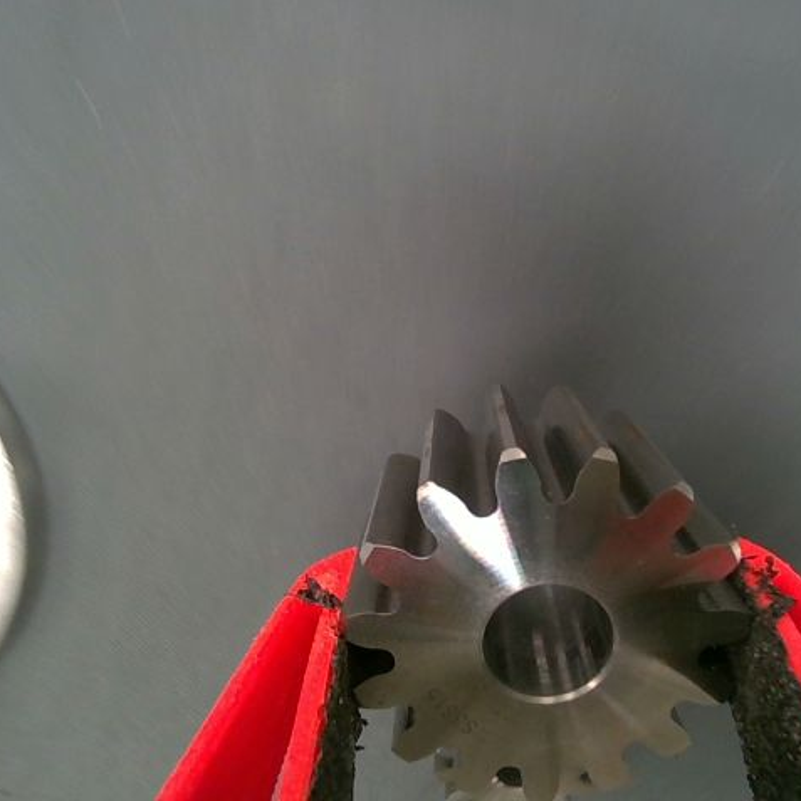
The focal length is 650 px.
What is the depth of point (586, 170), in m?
0.14
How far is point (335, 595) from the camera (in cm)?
7.9
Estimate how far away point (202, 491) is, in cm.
15.1
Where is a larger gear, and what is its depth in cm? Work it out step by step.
Location: (541, 590)
Edge pixels: (362, 546), (711, 649)
Span in the image = sqrt((711 - 362)**2 + (649 - 546)**2) = 364 px
Actual span ~ 4.4 cm
Depth = focal length * actual span / span in the image = 650 * 4.4 / 364 = 7.9 cm
